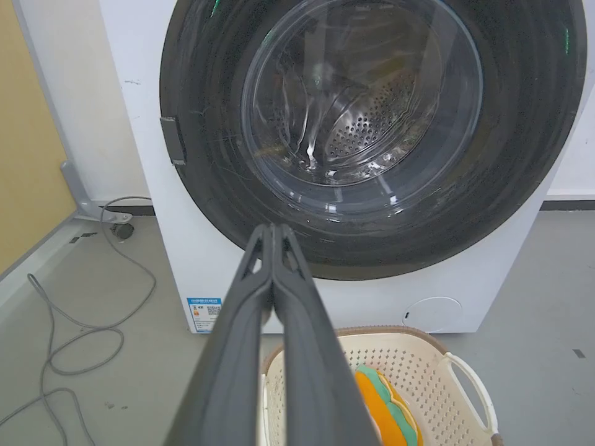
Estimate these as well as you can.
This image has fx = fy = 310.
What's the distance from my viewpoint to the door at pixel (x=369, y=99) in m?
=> Looking through the camera, the door at pixel (x=369, y=99) is about 0.432 metres away.
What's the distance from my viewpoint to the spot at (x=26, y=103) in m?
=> Looking through the camera, the spot at (x=26, y=103) is about 0.773 metres away.
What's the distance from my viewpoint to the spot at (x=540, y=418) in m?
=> Looking through the camera, the spot at (x=540, y=418) is about 0.543 metres away.
